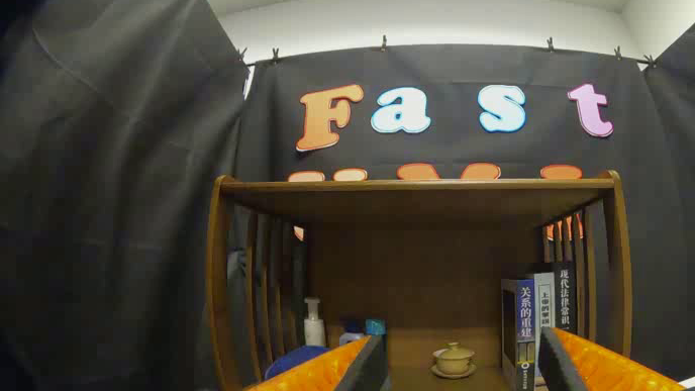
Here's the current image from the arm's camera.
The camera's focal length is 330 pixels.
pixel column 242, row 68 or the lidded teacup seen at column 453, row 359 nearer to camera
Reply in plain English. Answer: The lidded teacup seen at column 453, row 359 sits closer.
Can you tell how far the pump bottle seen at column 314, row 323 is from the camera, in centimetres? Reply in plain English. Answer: Its depth is about 70.1 cm.
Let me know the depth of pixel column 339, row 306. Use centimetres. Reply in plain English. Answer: About 75.4 cm.
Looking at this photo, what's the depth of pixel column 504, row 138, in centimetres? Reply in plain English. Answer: It's about 117.0 cm away.
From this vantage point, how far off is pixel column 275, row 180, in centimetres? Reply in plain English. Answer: 138.9 cm from the camera.
